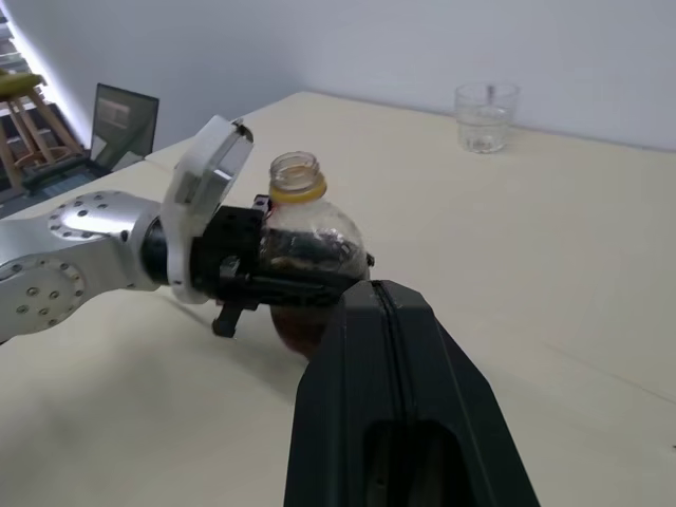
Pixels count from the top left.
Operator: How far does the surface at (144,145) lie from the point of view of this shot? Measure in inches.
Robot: It's about 40.9in away.
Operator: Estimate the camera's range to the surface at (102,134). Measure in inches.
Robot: Somewhere near 45.4in.
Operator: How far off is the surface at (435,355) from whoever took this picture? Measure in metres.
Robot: Estimated at 0.068m.
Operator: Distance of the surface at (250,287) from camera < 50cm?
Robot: yes
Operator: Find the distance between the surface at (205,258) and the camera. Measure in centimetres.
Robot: The depth is 24.8cm.
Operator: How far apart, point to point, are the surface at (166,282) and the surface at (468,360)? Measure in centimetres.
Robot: Roughly 24.8cm.
